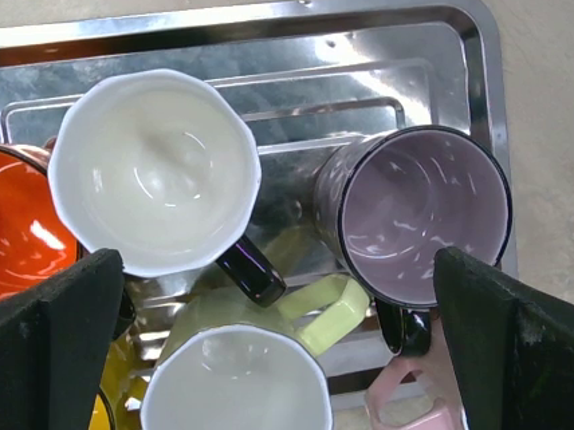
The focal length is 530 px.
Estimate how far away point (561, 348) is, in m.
0.082
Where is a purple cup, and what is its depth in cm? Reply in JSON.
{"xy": [401, 194], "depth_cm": 33.5}
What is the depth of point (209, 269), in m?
0.330
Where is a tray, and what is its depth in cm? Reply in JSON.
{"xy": [321, 73], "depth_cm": 33.0}
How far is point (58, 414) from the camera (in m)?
0.106
